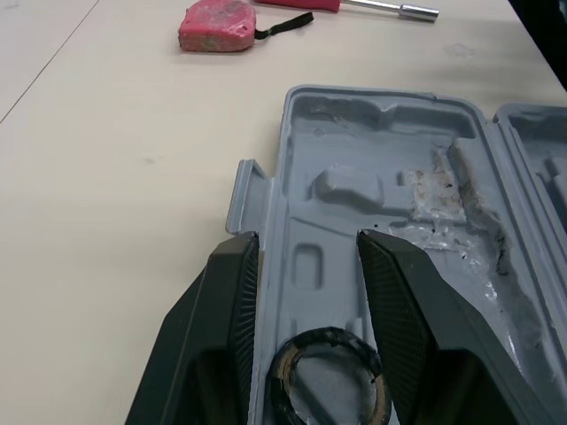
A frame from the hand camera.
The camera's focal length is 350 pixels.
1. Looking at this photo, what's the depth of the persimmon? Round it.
Persimmon not visible
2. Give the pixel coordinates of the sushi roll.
Sushi roll not visible
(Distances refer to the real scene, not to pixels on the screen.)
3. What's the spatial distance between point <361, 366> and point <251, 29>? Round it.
About 25 cm
